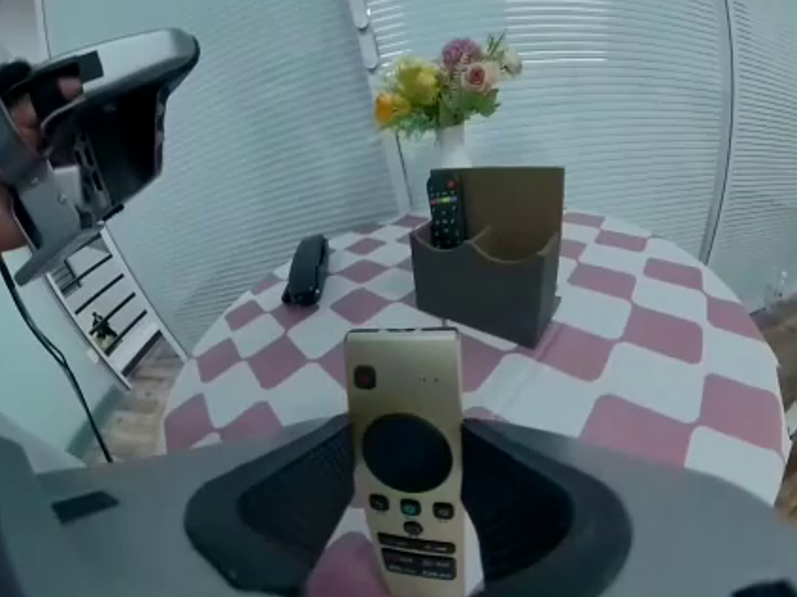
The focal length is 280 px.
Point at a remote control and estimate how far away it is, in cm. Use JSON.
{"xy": [405, 375], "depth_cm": 9.3}
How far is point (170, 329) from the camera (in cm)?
99.9
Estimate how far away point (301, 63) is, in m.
0.560
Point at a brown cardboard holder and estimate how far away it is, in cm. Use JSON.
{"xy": [493, 284], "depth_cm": 27.5}
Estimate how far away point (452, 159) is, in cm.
50.3
